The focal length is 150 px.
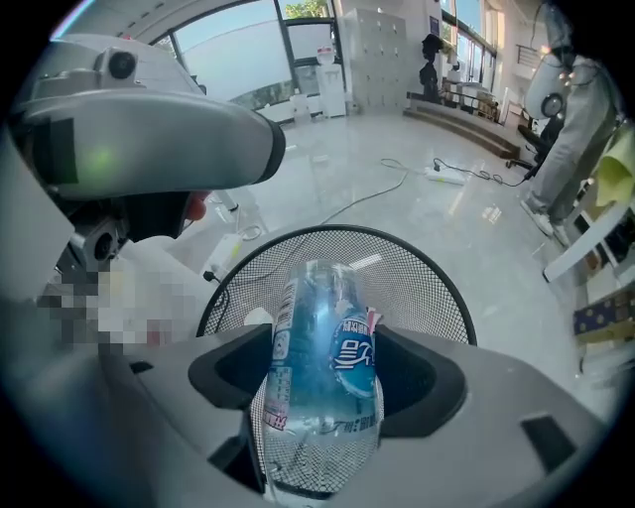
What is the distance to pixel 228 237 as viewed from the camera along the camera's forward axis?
0.525 meters

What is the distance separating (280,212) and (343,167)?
17.74 inches

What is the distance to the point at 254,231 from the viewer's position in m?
0.546

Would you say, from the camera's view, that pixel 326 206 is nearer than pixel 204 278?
No

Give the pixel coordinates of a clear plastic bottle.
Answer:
(322,326)

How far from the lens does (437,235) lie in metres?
0.410

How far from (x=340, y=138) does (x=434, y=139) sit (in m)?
0.879

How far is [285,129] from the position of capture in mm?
1780

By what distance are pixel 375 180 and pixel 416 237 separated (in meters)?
0.360

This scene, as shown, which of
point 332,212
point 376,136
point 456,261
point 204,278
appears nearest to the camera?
point 456,261

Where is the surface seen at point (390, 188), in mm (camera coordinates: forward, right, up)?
(579, 308, 284)

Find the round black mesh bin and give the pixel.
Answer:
(422, 289)

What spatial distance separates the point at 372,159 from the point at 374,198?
415mm

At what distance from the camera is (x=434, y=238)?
406 mm

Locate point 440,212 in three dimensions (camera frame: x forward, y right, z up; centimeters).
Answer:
(46.1, 45.2, 15.4)

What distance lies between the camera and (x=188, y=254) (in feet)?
1.793

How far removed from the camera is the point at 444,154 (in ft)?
2.516

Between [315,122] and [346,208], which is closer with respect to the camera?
[346,208]

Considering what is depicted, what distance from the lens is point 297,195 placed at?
64.0 cm
